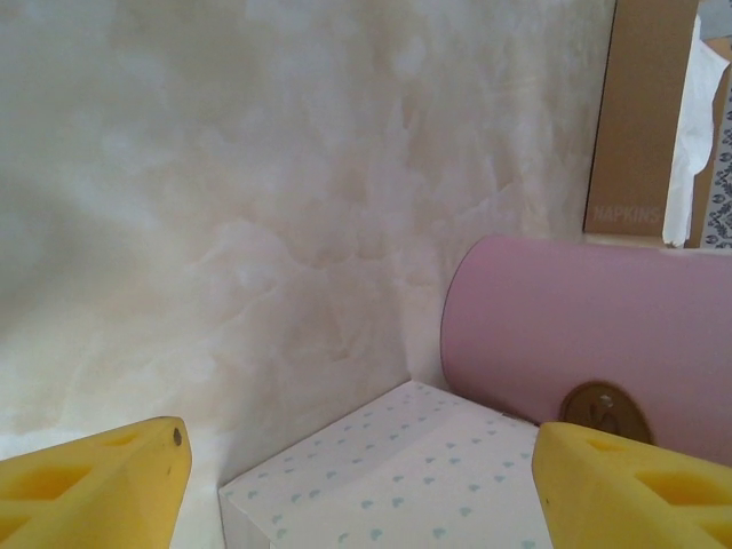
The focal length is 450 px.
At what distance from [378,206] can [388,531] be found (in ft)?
0.414

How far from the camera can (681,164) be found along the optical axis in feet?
1.389

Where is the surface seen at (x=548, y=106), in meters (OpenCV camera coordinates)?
(0.131, -0.118, 0.307)

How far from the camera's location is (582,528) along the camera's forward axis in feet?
0.248

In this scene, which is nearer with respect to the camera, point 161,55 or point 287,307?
point 161,55

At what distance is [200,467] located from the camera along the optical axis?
0.154 m

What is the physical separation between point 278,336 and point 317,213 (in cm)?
5.0

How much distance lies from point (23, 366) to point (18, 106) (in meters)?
0.064

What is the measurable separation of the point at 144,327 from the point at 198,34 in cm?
8.9

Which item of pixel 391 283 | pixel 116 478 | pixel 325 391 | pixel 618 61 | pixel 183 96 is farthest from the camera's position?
pixel 618 61

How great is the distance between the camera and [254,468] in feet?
0.554

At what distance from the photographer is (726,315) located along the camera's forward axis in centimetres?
16.8

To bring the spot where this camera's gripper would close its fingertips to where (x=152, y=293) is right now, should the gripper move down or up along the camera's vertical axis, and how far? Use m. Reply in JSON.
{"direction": "up", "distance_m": 0.030}

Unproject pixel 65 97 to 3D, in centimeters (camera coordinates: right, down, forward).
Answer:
(-7.4, -4.6, 11.2)

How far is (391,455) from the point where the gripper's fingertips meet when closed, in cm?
7.9

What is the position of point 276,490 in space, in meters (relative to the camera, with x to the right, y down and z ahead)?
(-0.028, 0.073, 0.154)

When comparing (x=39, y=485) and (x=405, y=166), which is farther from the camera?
(x=405, y=166)

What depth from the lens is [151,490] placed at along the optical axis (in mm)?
79

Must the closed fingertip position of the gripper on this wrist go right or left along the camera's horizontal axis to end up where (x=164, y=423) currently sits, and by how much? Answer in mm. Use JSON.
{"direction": "left", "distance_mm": 38}

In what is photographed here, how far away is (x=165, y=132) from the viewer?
130 mm

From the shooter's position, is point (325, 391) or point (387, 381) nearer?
point (325, 391)

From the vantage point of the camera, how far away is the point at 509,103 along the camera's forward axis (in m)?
0.268

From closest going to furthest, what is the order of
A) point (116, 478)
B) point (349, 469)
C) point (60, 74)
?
point (116, 478) → point (60, 74) → point (349, 469)

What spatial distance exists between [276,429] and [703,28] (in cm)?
77.4

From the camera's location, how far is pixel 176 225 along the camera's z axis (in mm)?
137

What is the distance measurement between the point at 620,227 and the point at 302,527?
343 mm

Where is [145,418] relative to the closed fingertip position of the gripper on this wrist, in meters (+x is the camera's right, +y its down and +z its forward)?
(-0.066, 0.009, 0.044)
